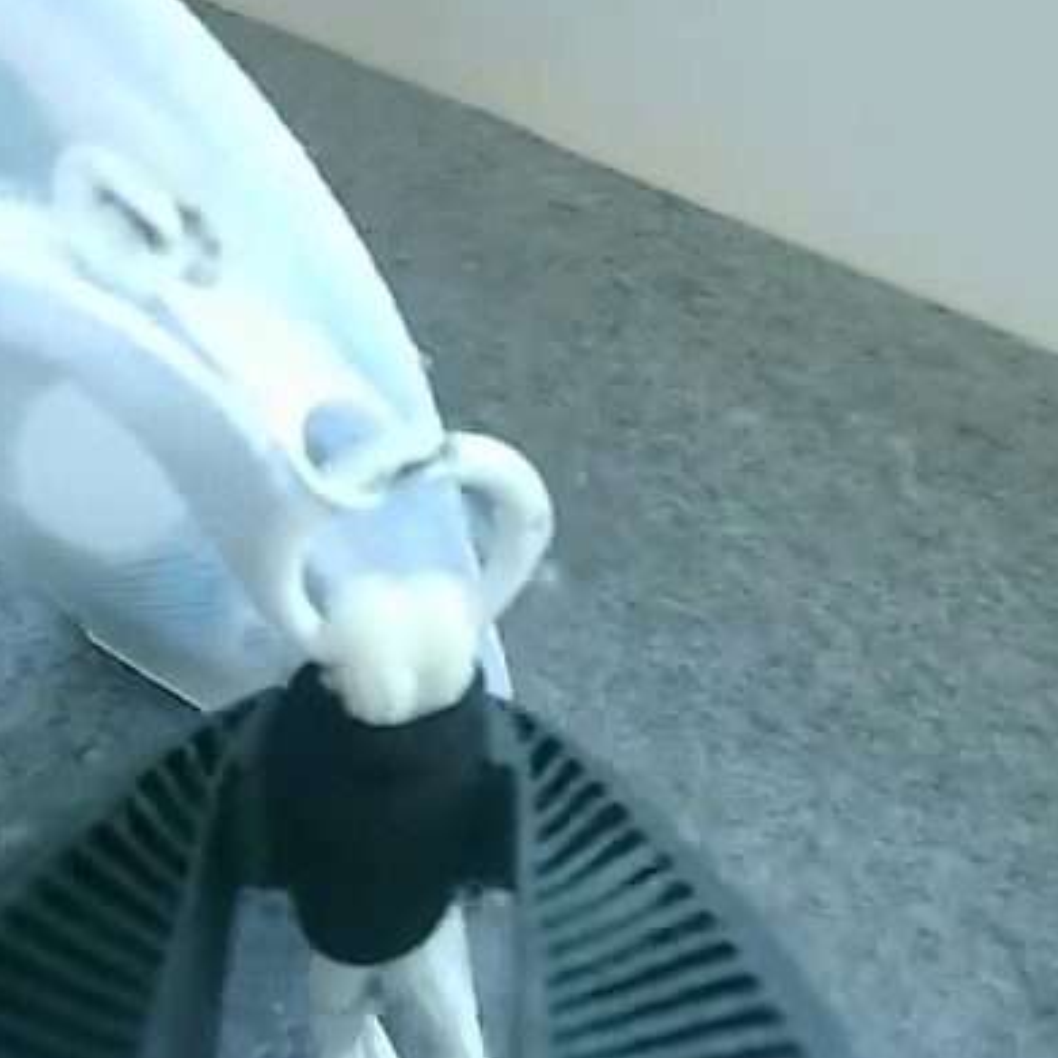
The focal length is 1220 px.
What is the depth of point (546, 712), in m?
0.29
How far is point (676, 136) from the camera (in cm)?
50.5
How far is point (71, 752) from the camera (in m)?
0.27
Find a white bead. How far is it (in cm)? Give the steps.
Position in the image: (389, 638)
Opposite edges: (318, 655), (475, 647)
Size in the image = √((475 − 318)² + (655 − 647)²) = 157 px
Actual size ≈ 1.5 cm
Depth = focal length × actual size ÷ size in the image = 1220 × 1.5 ÷ 157 = 11.7 cm
